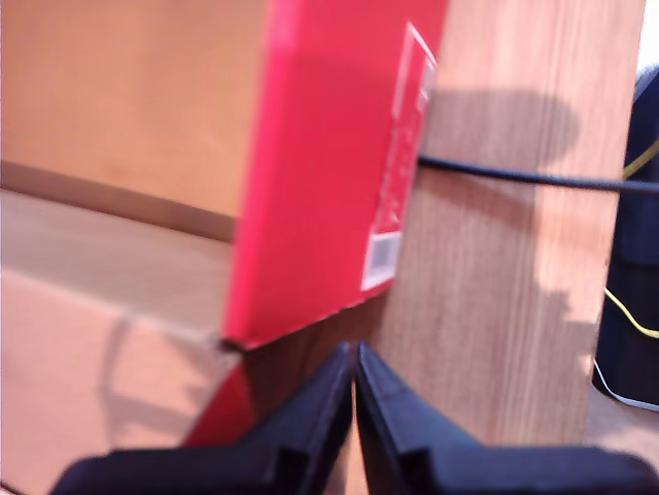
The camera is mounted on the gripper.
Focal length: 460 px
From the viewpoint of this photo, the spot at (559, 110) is 17.9cm away.
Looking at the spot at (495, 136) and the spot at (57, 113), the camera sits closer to the spot at (495, 136).
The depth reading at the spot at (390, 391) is 9.9cm.
